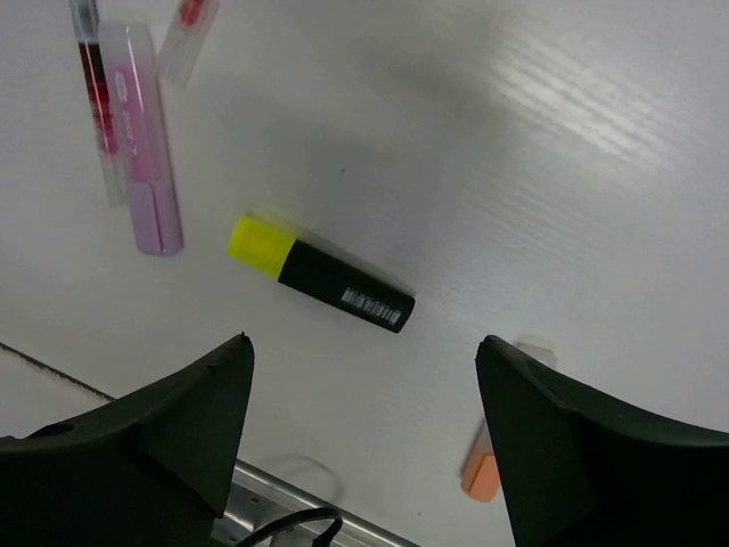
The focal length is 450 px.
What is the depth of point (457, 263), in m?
0.24
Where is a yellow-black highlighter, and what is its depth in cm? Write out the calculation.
Location: (304, 268)
Endpoints: (232, 231), (406, 319)
Span in pixels = sqrt((406 - 232)^2 + (319 - 231)^2) = 195 px
Actual span ≈ 10.5 cm
Distance from the camera = focal length * actual span / span in pixels = 450 * 10.5 / 195 = 24.2 cm
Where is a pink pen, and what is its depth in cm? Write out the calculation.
Location: (128, 51)
Endpoints: (122, 23), (164, 255)
Span in pixels = sqrt((164 - 122)^2 + (255 - 23)^2) = 236 px
Actual span ≈ 11.6 cm
Distance from the camera = focal length * actual span / span in pixels = 450 * 11.6 / 236 = 22.1 cm
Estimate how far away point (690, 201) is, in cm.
20.4
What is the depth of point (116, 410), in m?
0.09
